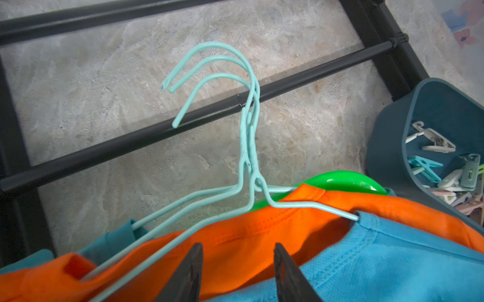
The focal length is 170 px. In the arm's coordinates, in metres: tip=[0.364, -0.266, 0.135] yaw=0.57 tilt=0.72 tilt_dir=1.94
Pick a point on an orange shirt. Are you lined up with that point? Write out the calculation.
Orange shirt: pixel (261, 224)
Spot straight below the gripper: (234, 242)
Gap right in the picture ~ 0.019 m
Gap up in the picture ~ 0.009 m
Picture right, in the arm's axes = (cos(yaw), sin(yaw)) = (cos(0.57), sin(0.57)) = (0.842, 0.540)
Picture up, in the arm's axes = (-sin(yaw), cos(yaw)) = (-0.540, 0.842)
Move = gap right * picture right + gap up * picture up = 0.019 * (0.842, 0.540) + 0.009 * (-0.540, 0.842) = (0.011, 0.018) m
New position = tip + move = (0.364, -0.266) + (0.011, 0.018) = (0.375, -0.248) m
Length of the move = sqrt(0.011**2 + 0.018**2) = 0.021 m
Lined up (within 0.02 m)? 0.021 >= 0.02, so no
